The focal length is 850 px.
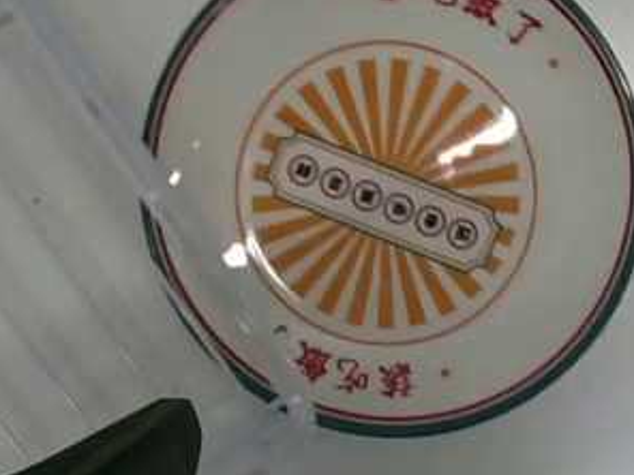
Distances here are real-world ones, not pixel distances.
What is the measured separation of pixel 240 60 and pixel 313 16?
3.6cm

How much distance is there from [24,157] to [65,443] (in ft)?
0.408

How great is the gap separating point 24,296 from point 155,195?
72 millimetres

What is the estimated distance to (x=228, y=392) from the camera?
0.371m

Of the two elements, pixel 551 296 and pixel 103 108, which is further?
pixel 103 108

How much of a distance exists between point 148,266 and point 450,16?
16.6cm

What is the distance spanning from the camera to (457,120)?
13.93 inches

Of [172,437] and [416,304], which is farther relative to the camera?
[416,304]

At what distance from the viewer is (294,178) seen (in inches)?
14.35

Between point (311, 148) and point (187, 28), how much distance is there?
7.1 cm

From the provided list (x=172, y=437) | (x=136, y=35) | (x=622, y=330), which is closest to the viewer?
(x=172, y=437)

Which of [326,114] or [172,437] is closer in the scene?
[172,437]

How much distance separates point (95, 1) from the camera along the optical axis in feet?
1.233

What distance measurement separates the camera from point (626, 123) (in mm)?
344

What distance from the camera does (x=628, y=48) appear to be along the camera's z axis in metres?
0.345

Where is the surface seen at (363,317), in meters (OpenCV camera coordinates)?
(0.020, 0.034, 0.361)

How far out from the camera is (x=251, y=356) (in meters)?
0.369

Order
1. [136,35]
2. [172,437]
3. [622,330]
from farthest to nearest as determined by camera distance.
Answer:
[136,35] → [622,330] → [172,437]

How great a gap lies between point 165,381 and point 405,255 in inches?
4.62

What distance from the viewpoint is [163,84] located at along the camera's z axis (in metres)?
0.371

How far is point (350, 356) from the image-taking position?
362mm

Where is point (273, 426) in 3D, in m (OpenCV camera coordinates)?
(-0.019, 0.082, 0.369)

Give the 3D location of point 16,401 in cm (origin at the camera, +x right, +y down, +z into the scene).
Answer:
(-12.9, 7.2, 38.5)
